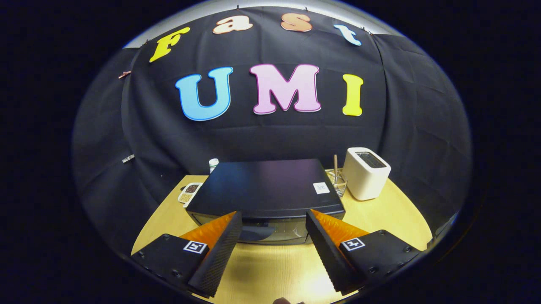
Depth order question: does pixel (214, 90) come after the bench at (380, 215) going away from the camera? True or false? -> true
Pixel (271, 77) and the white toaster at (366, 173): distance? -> 613 mm
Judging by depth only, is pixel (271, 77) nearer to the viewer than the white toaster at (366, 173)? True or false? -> false
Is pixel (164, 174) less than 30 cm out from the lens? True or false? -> false
